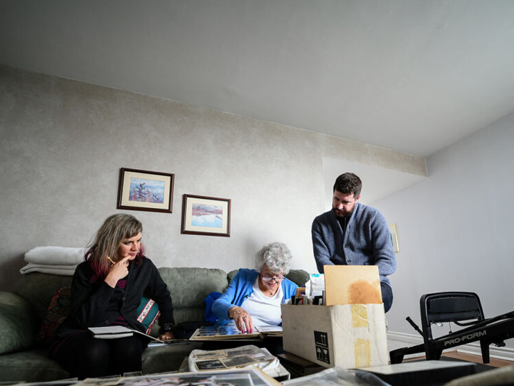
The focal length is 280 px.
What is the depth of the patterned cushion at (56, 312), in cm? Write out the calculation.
Endpoints: (66, 286), (44, 345)
Actual size ≈ 33.3 cm
Apparent size = √((66 - 44)² + (345 - 286)²) = 63 px
Distance from the camera = focal length × actual size / apparent size = 280 × 33.3 / 63 = 148.0 cm
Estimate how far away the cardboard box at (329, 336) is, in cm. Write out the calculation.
Endpoints: (282, 336), (387, 336)
Actual size ≈ 25.8 cm
Apparent size = 387 - 282 = 105 px
Distance from the camera = focal length × actual size / apparent size = 280 × 25.8 / 105 = 68.8 cm
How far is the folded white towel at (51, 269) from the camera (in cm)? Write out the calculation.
Endpoints: (21, 268), (75, 270)
Actual size ≈ 33.7 cm
Apparent size = √((75 - 21)² + (270 - 268)²) = 54 px
Distance from the camera = focal length × actual size / apparent size = 280 × 33.7 / 54 = 174.7 cm
